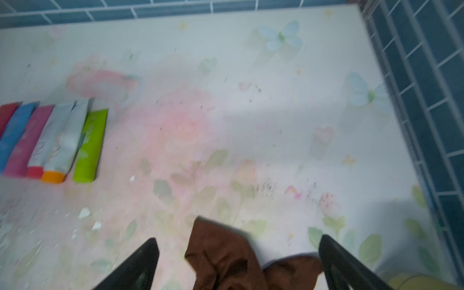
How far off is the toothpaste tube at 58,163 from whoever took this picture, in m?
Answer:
approximately 0.320 m
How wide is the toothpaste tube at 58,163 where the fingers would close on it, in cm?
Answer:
approximately 4.5 cm
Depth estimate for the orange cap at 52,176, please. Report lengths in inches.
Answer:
approximately 12.4 in
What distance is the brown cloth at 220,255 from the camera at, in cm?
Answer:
approximately 27.8 cm
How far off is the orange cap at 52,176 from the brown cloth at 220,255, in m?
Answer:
approximately 0.351 m
